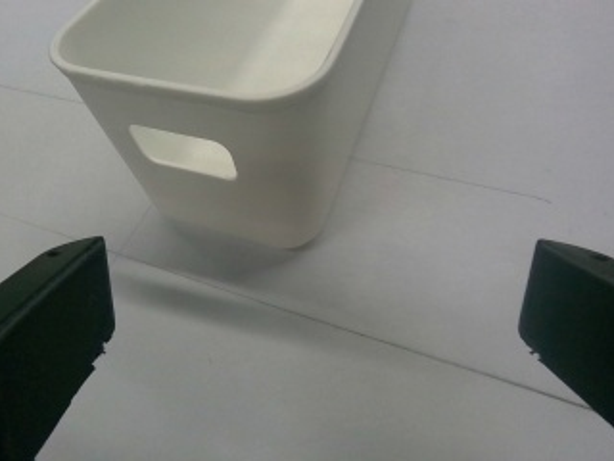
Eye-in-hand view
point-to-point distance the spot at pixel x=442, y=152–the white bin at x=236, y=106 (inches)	5.8
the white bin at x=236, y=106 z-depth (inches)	4.6
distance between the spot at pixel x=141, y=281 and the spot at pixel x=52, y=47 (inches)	4.1
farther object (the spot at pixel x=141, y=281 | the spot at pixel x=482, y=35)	spot at pixel x=482, y=35
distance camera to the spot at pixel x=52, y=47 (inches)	5.2
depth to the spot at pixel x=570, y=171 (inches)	8.7
